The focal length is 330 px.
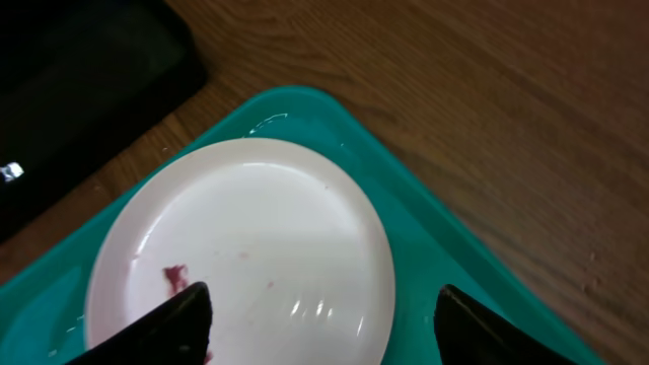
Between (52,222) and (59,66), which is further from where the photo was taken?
(59,66)

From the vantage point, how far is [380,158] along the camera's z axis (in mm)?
224

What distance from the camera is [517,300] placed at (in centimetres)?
18.7

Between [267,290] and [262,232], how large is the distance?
3.8 cm

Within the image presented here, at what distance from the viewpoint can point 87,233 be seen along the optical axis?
22.8cm

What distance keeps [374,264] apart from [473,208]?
76 millimetres

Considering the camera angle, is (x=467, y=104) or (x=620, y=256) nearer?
(x=620, y=256)

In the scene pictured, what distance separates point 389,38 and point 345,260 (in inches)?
7.21

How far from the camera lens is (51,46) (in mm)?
307

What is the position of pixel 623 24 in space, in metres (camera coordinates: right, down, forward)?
(0.229, -0.119, 0.248)

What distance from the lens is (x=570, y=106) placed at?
0.23 metres

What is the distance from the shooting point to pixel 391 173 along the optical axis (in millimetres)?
221

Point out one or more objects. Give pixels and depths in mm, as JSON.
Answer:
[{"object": "turquoise tray", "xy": [426, 252], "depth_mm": 208}, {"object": "white plate", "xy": [243, 243], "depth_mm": 222}]

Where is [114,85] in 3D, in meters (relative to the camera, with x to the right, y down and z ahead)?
(-0.179, -0.082, 0.281)

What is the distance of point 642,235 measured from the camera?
0.652ft

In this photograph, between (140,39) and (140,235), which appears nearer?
(140,235)

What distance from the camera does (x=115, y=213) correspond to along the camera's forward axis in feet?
0.76

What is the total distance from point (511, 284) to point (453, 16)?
0.21 m
